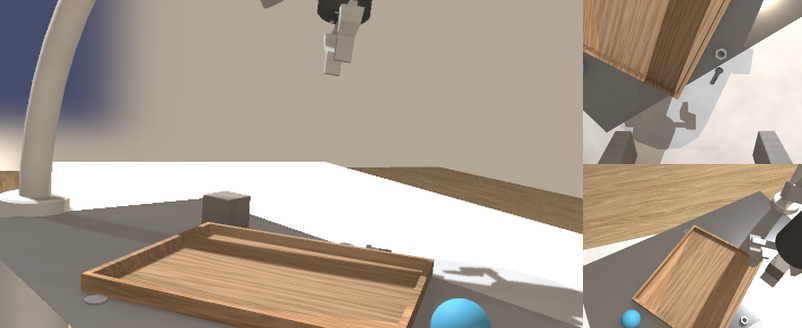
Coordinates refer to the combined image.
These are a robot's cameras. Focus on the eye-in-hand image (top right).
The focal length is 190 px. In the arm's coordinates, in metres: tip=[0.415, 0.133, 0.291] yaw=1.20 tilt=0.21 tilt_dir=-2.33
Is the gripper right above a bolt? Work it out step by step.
Bolt: at (716, 74)
Spot straight below the gripper: (722, 34)
Gap right in the picture: about -0.004 m
Gap up in the picture: about -0.063 m
Picture right, in the arm's axes = (cos(yaw), sin(yaw)) = (cos(1.20), sin(1.20)) = (0.362, 0.932)
Picture up, in the arm's axes = (-sin(yaw), cos(yaw)) = (-0.932, 0.362)
Move = gap right * picture right + gap up * picture up = -0.004 * (0.362, 0.932) + (-0.063) * (-0.932, 0.362) = (0.057, -0.027) m
New position = tip + move = (0.415, 0.133) + (0.057, -0.027) = (0.472, 0.106) m
Distance to move = sqrt(0.057^2 + (-0.027)^2) = 0.063 m
Lined up (within 0.02 m)? 0.063 >= 0.02, so no
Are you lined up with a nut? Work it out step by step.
Nut: at (719, 56)
Spot straight below the gripper: (722, 34)
Gap right in the picture: about -0.002 m
Gap up in the picture: about -0.033 m
Picture right, in the arm's axes = (cos(yaw), sin(yaw)) = (cos(1.20), sin(1.20)) = (0.362, 0.932)
Picture up, in the arm's axes = (-sin(yaw), cos(yaw)) = (-0.932, 0.362)
Move = gap right * picture right + gap up * picture up = -0.002 * (0.362, 0.932) + (-0.033) * (-0.932, 0.362) = (0.030, -0.014) m
New position = tip + move = (0.415, 0.133) + (0.030, -0.014) = (0.445, 0.119) m
Distance to move = sqrt(0.030^2 + (-0.014)^2) = 0.033 m
Lined up (within 0.02 m)? 0.033 >= 0.02, so no
